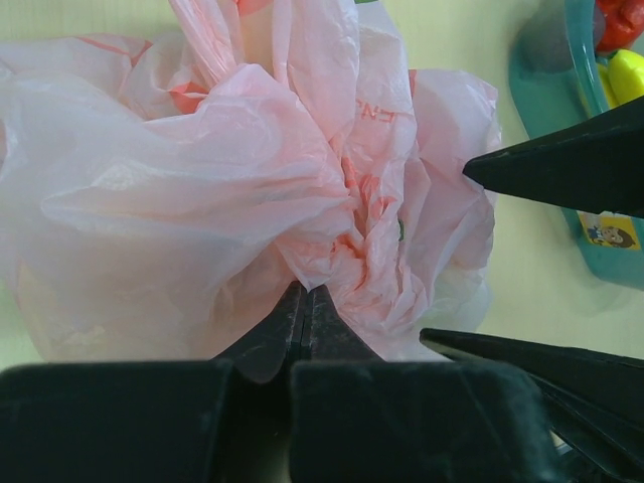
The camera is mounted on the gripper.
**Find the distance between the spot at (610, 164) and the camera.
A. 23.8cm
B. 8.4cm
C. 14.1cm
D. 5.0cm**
C

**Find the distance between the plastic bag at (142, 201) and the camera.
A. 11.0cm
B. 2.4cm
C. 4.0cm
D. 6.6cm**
A

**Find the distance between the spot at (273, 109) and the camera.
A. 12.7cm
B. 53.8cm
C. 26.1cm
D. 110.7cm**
A

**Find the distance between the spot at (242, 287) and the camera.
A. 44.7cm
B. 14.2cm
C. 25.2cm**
B

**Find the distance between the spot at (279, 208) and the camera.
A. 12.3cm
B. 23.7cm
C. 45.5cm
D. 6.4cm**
A

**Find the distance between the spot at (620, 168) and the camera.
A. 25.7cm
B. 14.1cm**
B

